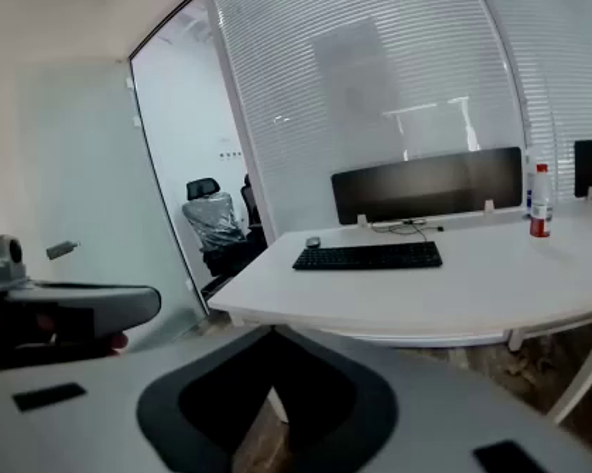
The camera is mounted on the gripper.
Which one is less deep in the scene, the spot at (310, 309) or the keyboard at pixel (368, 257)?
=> the spot at (310, 309)
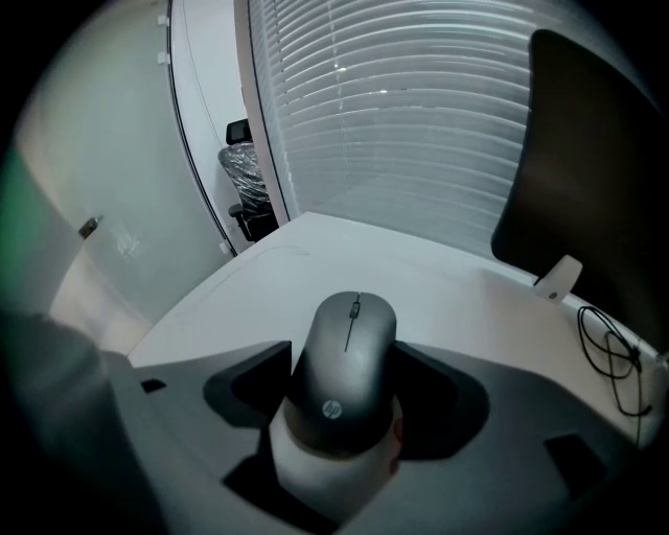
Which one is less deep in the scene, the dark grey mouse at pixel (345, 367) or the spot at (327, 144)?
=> the dark grey mouse at pixel (345, 367)
